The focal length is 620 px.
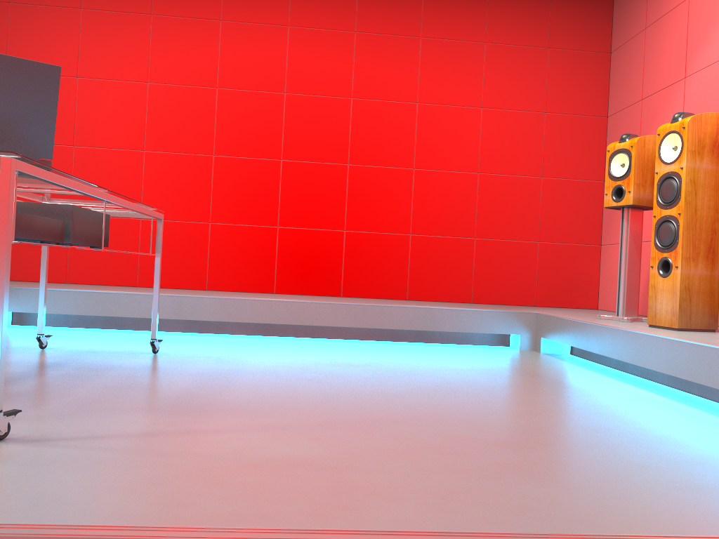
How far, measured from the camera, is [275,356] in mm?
3148

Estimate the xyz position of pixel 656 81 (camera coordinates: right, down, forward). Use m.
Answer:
(1.99, -1.26, 4.17)

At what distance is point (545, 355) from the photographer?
3.78m

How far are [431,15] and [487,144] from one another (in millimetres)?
1063

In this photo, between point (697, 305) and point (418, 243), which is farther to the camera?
point (418, 243)

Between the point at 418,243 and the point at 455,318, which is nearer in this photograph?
the point at 455,318

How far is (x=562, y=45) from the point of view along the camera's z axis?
15.8 feet

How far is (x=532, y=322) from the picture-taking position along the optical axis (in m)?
3.98

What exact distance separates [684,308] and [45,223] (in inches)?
107

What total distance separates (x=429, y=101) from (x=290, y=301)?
197 centimetres

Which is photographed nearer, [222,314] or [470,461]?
[470,461]

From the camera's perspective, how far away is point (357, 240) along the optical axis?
469 centimetres

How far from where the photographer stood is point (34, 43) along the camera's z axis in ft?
14.7

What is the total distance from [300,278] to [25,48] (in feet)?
8.46

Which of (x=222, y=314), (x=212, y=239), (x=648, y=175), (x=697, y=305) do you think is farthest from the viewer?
(x=212, y=239)

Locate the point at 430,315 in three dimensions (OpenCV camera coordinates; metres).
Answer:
(0.45, 0.29, 3.92)

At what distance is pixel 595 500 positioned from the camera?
4.24 feet

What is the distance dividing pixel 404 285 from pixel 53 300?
7.85 ft

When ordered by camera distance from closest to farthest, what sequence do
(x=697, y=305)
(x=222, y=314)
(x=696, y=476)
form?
(x=696, y=476), (x=697, y=305), (x=222, y=314)

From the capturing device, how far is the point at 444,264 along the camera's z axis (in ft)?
15.6

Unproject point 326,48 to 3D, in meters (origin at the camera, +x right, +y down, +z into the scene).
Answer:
(-0.24, -1.65, 4.67)

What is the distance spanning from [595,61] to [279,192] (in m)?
2.65

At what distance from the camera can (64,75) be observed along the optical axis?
451cm
